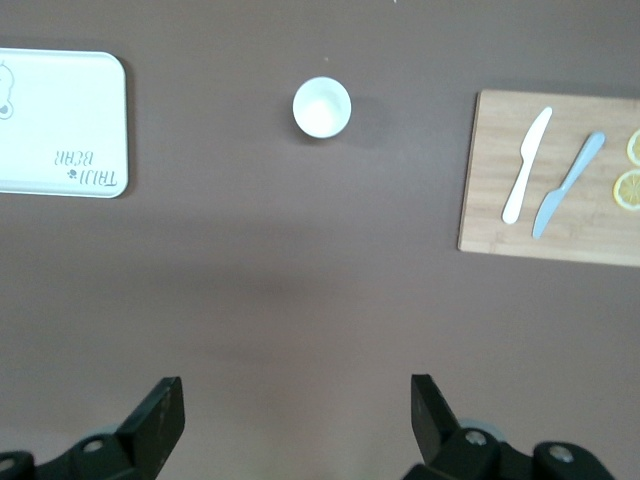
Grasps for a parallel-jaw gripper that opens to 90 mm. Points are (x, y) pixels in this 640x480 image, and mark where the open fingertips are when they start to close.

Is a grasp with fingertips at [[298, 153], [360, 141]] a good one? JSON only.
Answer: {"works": false, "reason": "slips"}

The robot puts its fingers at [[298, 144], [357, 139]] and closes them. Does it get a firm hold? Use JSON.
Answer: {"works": false, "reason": "slips"}

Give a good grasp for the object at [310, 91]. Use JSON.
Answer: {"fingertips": [[294, 123], [354, 102]]}

